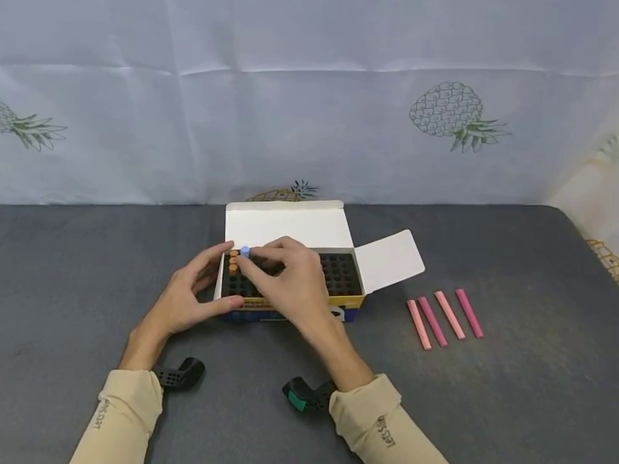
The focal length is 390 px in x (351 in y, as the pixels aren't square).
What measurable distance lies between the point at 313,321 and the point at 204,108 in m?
0.319

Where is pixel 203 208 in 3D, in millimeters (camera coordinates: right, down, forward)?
(-182, -45, 656)

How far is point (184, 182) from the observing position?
0.600 meters

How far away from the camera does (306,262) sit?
434 mm

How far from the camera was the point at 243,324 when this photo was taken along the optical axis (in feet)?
1.716

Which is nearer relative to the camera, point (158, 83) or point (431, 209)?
point (158, 83)

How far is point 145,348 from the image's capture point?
43.2cm

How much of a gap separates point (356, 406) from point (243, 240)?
9.91 inches

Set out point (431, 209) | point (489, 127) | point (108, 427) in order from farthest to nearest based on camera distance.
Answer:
point (431, 209)
point (489, 127)
point (108, 427)

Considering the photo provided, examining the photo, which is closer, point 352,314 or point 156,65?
point 156,65

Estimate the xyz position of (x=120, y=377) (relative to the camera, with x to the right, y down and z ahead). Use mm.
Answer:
(-205, 178, 407)

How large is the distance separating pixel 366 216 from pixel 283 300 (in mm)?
338

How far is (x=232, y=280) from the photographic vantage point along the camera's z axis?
0.502 metres

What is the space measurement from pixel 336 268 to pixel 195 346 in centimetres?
21.6

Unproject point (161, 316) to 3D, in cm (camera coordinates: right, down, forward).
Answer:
(-17.9, 11.5, 45.7)

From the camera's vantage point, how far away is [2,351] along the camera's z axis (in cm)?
45.6

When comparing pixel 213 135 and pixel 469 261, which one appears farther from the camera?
pixel 469 261

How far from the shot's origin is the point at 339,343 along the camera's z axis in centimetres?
41.8

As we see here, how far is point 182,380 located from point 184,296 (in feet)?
0.345

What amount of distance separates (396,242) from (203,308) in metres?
0.254

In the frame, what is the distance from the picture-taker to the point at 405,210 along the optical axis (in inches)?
28.26

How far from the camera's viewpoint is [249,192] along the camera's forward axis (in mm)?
638

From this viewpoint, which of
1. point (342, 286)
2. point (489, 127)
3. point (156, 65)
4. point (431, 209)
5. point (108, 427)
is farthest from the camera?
point (431, 209)
